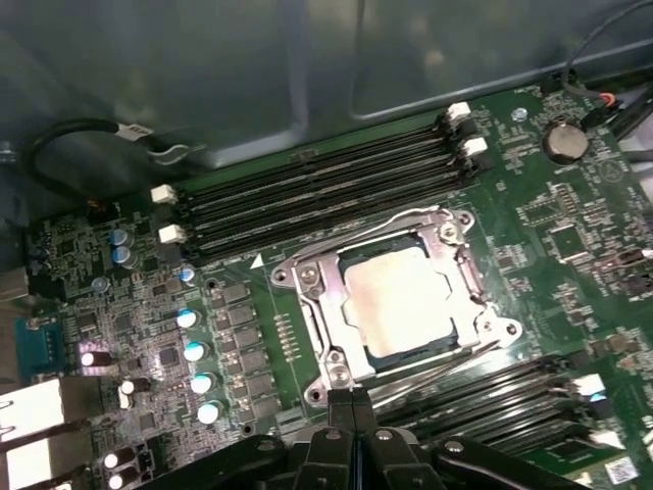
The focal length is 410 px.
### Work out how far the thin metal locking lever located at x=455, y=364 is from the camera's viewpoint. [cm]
17.9

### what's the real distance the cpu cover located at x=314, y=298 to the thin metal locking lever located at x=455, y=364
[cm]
6.9

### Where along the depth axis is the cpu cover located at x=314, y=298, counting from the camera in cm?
18.5

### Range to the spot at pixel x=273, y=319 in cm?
18.6

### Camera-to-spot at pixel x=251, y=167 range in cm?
20.5

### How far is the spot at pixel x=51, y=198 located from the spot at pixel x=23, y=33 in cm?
8.4

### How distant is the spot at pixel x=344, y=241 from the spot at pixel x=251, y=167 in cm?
6.1

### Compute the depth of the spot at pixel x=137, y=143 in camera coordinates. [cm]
17.1

